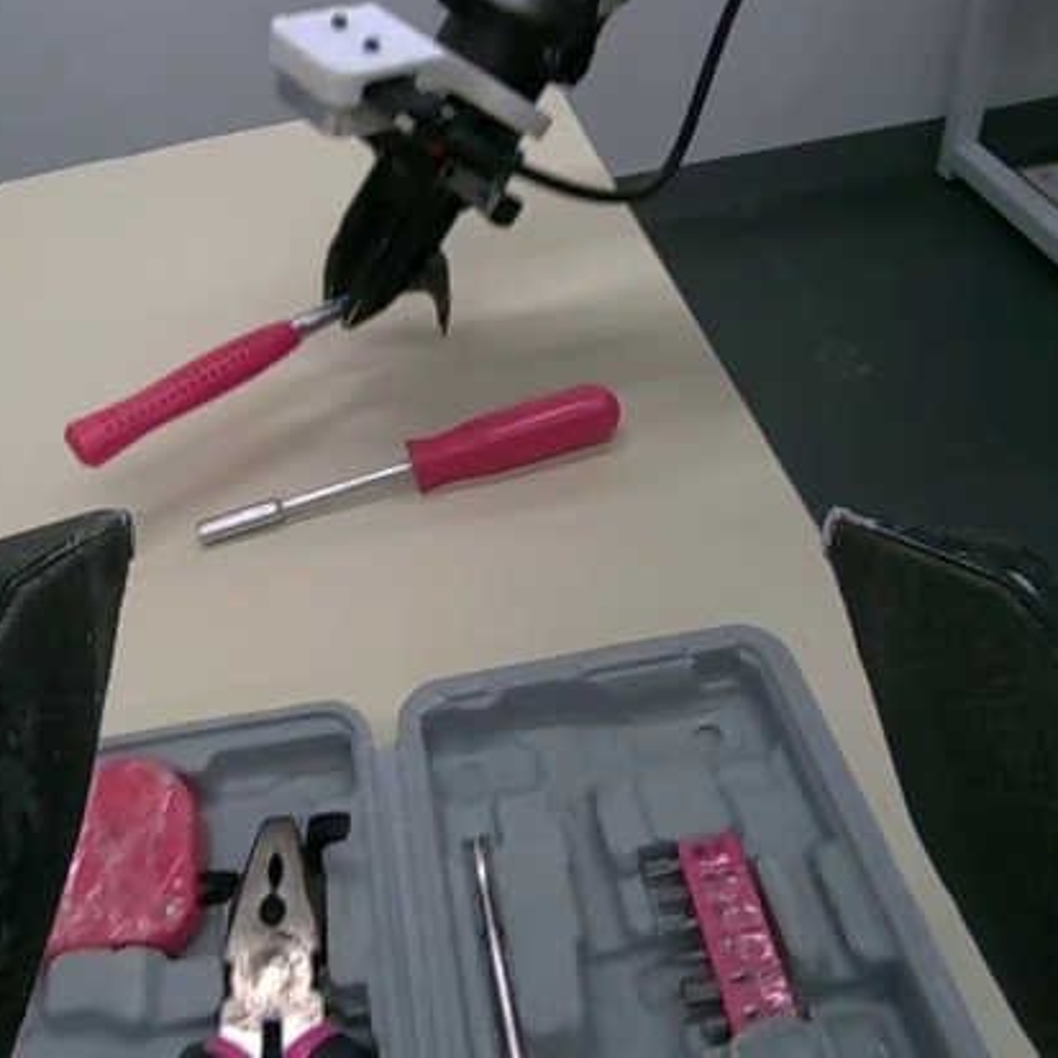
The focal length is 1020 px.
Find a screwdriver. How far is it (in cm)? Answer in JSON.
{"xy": [559, 423], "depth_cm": 39.6}
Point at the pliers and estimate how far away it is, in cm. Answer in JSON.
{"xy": [275, 1008], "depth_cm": 25.3}
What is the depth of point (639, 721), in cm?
30.1
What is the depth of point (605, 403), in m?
0.40
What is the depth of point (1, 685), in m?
0.07
